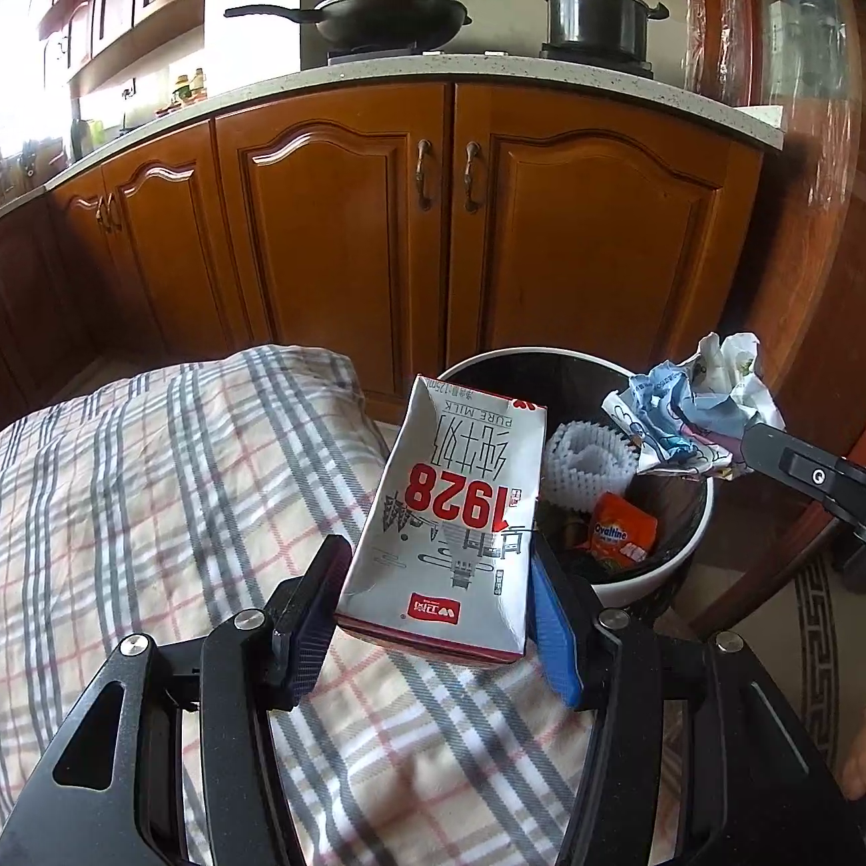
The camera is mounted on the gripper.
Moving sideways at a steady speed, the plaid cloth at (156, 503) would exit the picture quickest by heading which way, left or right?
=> left
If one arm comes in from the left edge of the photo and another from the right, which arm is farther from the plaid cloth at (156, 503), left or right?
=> right
